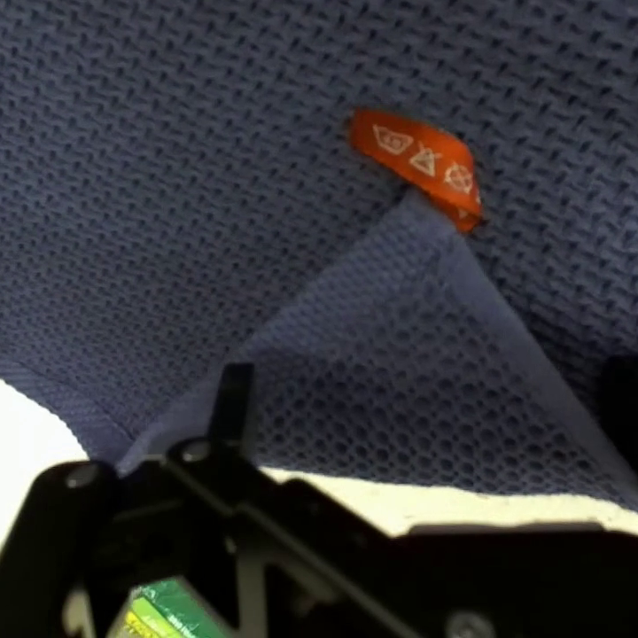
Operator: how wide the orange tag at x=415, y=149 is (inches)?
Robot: 0.5 in
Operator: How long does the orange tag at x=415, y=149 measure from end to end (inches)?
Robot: 1.3 in
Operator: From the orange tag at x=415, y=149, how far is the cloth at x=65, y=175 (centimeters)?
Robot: 10.4 cm
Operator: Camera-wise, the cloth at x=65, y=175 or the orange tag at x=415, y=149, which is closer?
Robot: The orange tag
